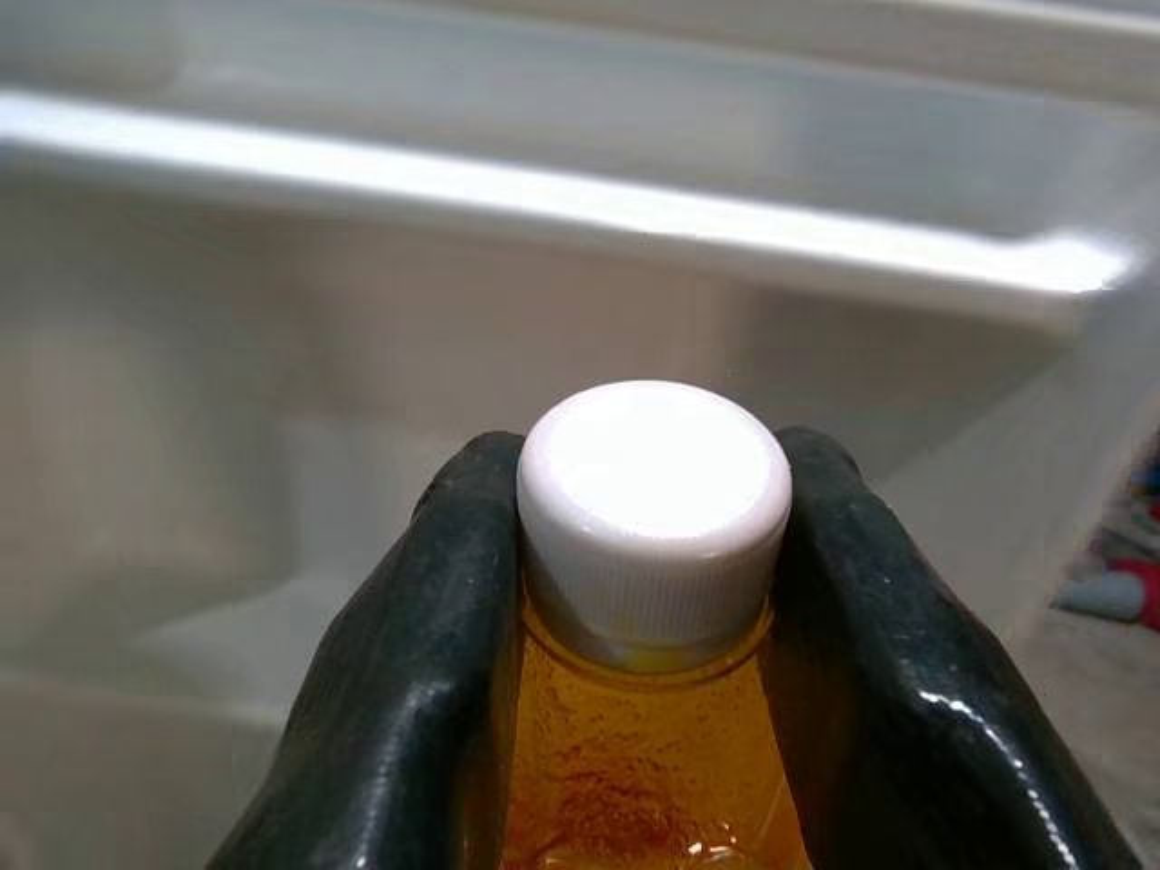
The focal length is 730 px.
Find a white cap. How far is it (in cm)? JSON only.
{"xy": [655, 484], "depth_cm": 7.2}
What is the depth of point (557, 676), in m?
0.077
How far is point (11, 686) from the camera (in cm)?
27.6
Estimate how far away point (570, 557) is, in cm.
7.0
